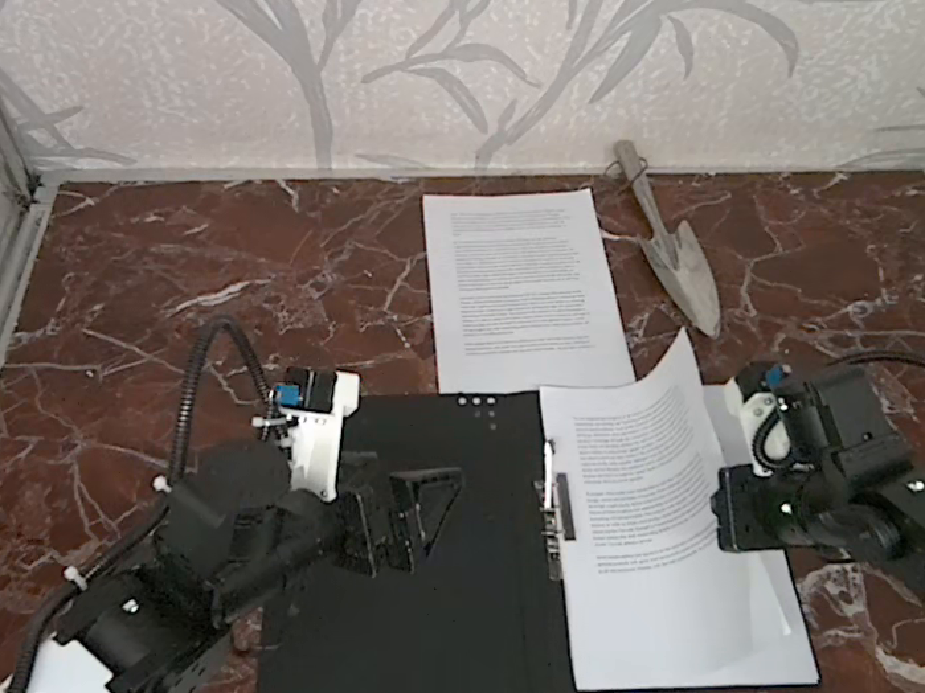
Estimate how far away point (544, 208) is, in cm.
120.8
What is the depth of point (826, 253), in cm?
117.5
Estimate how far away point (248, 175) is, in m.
1.241
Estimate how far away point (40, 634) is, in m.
0.556
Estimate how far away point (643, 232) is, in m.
1.176
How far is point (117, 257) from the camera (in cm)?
116.2
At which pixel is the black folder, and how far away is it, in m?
(481, 610), 0.883 m
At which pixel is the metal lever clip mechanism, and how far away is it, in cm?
(556, 520), 92.8 cm
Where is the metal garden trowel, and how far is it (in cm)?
(670, 249), 116.1 cm
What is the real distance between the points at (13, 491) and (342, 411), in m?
0.460
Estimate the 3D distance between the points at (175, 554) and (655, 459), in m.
0.527
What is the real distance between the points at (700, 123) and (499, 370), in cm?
43.4
